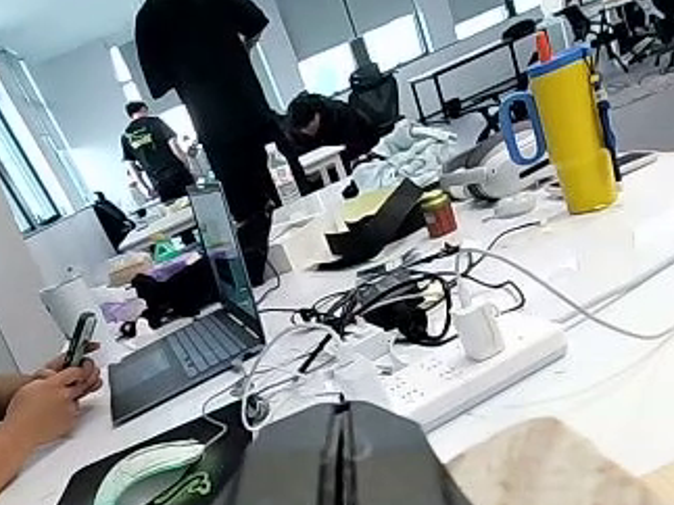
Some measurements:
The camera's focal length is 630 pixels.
Question: How far from the camera would you say point [320, 495] is? Roughly is fine.
Answer: approximately 0.07 m

Question: Is point [295, 405] at less than 0.52 m from the camera? Reply YES or NO.
Answer: NO

Question: Need depth of point [549, 186] from the camera. Roughly is fine.
Answer: approximately 1.09 m

